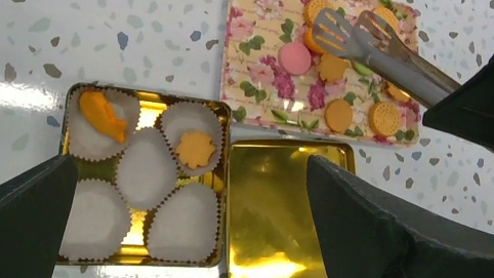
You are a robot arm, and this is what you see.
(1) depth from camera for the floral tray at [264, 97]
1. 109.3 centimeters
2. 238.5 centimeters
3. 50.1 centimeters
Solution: 3
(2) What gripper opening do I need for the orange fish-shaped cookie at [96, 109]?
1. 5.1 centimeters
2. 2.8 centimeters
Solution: 2
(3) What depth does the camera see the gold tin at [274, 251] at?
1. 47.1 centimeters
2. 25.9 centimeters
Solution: 1
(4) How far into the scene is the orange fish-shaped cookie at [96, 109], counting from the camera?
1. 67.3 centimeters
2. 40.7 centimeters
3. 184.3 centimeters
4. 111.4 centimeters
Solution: 2
